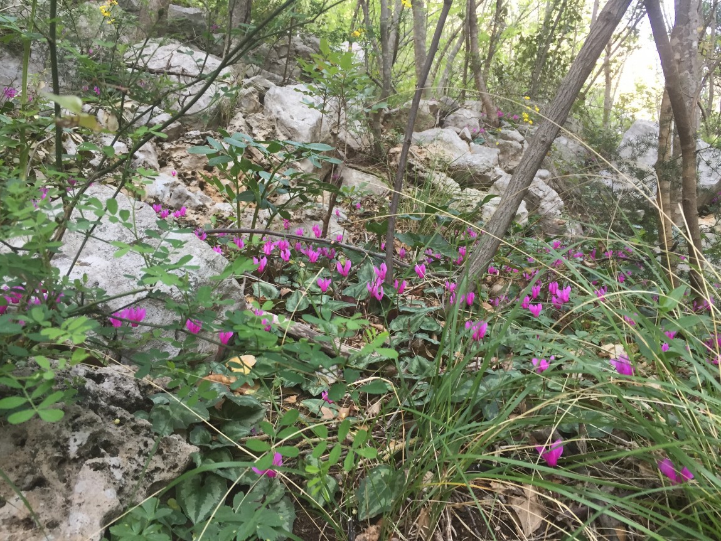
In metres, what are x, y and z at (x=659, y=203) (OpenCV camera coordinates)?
(1.87, -0.42, 2.86)

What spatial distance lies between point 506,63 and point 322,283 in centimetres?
987

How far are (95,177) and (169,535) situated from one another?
0.93m

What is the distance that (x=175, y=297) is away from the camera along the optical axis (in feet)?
5.57

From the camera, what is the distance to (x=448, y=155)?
15.4ft

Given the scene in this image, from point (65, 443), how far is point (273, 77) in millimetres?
5936

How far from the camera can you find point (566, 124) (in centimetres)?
895

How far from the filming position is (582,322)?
7.26 ft

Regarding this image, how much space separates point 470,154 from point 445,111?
6.85ft

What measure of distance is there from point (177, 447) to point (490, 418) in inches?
37.8

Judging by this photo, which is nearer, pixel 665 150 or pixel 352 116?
pixel 665 150

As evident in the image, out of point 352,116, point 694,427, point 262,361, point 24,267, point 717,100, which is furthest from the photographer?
point 717,100

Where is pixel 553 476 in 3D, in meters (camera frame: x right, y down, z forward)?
(0.59, 0.63, 1.41)

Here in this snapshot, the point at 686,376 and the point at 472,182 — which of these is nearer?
the point at 686,376

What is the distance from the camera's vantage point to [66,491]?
105 centimetres

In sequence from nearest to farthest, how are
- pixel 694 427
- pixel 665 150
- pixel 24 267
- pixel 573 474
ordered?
1. pixel 24 267
2. pixel 573 474
3. pixel 694 427
4. pixel 665 150

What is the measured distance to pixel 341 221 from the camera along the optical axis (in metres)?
3.35

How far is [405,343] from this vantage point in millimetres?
2065

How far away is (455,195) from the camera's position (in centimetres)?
397

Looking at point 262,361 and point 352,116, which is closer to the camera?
point 262,361

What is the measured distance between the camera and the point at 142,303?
1.67 m

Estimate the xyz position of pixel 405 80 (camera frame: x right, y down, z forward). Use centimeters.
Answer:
(87, -370, 891)

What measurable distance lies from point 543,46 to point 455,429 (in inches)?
340
